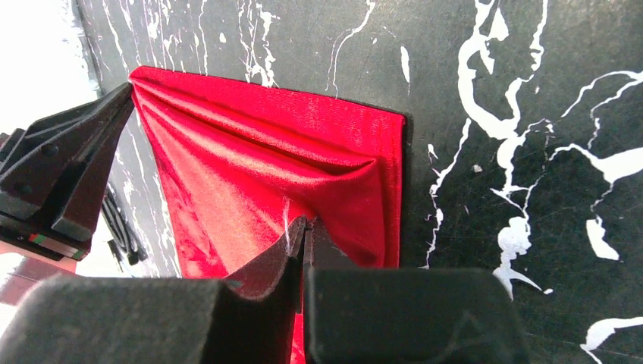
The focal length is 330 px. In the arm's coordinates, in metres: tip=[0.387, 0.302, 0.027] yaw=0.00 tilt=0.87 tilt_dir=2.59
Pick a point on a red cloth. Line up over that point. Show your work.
Red cloth: at (260, 147)
Where the gripper would land: (320, 215)
Offset right in the picture ≈ -0.038 m
Offset up in the picture ≈ 0.026 m
Picture right, in the arm's axes = (cos(yaw), sin(yaw)) = (cos(0.00), sin(0.00)) = (1.000, 0.000)
Picture up, in the arm's axes = (-sin(yaw), cos(yaw)) = (0.000, 1.000)
Move = offset right * picture right + offset up * picture up = -0.038 * (1.000, 0.000) + 0.026 * (0.000, 1.000) = (-0.038, 0.026) m
Target = tip + move = (0.387, 0.302) + (-0.038, 0.026) = (0.349, 0.328) m
Distance to move = sqrt((-0.038)^2 + 0.026^2) = 0.046 m
Lined up to begin with (within 0.02 m)? 0.046 >= 0.02, so no
